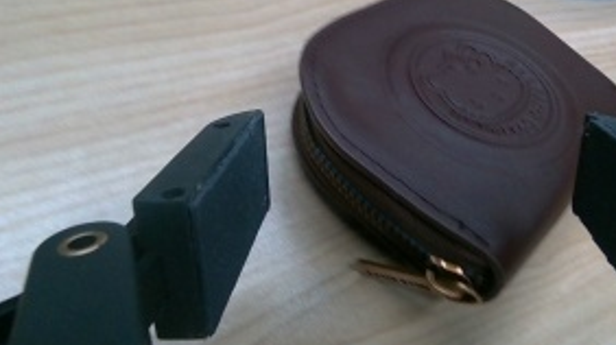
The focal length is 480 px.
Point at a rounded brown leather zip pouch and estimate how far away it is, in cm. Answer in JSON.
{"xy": [448, 99], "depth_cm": 13.8}
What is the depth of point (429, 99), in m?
0.14
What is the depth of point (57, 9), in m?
0.16
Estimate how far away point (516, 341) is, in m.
0.13
